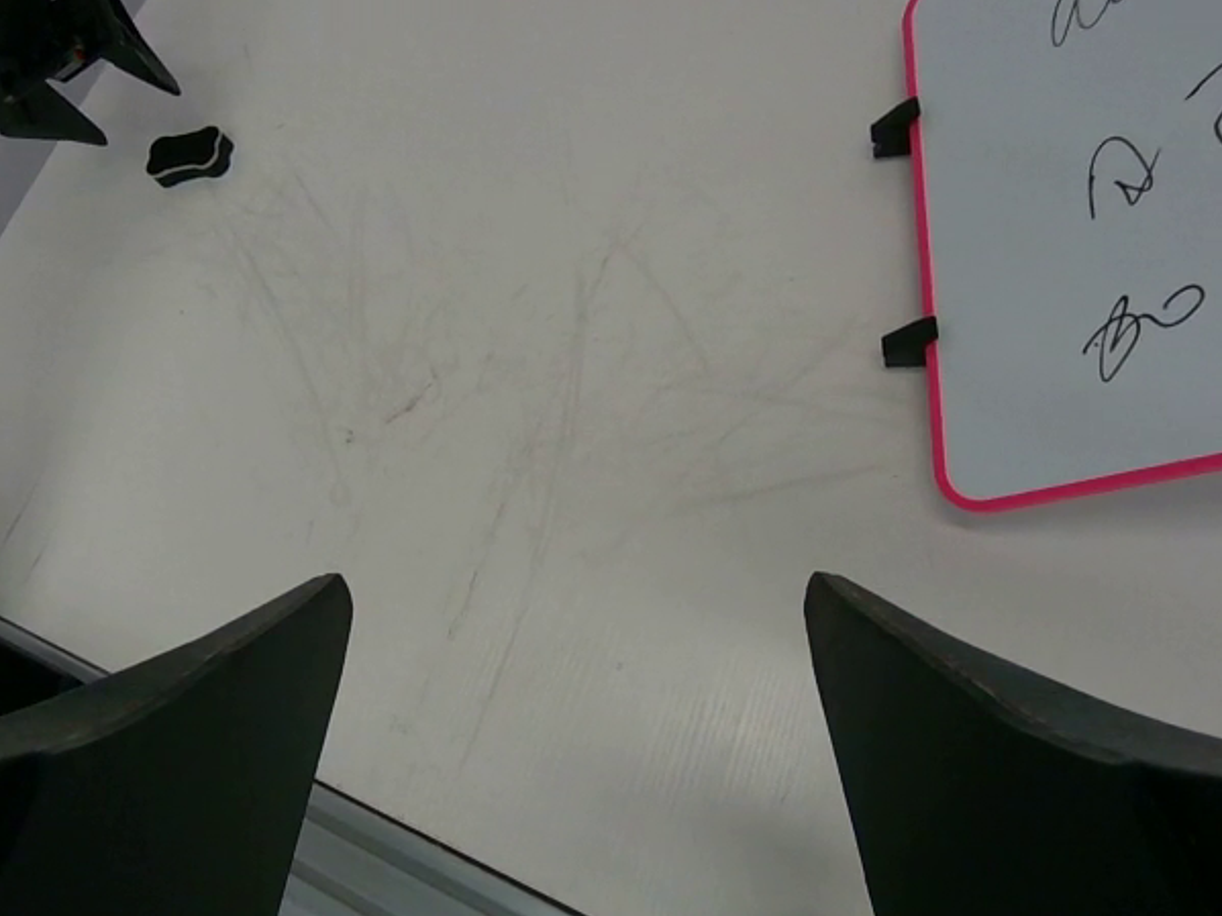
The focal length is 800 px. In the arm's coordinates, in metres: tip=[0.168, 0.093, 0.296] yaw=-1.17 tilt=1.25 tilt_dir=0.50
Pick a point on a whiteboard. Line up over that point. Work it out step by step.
Whiteboard: at (1072, 151)
Going straight down, the gripper lands at: (735, 717)
Gap right in the picture ≈ 0.186 m
Gap up in the picture ≈ 0.251 m
Picture right, in the arm's axes = (cos(yaw), sin(yaw)) = (cos(-1.17), sin(-1.17)) = (0.390, -0.921)
Picture up, in the arm's axes = (-sin(yaw), cos(yaw)) = (0.921, 0.390)
Move = gap right × picture right + gap up × picture up = 0.186 × (0.390, -0.921) + 0.251 × (0.921, 0.390) = (0.304, -0.073) m
Target = tip + move = (0.168, 0.093) + (0.304, -0.073) = (0.472, 0.020) m
Distance to move = √(0.304² + (-0.073)²) = 0.313 m
Lined up before the move (within 0.02 m)? 0.313 ≥ 0.02, so no
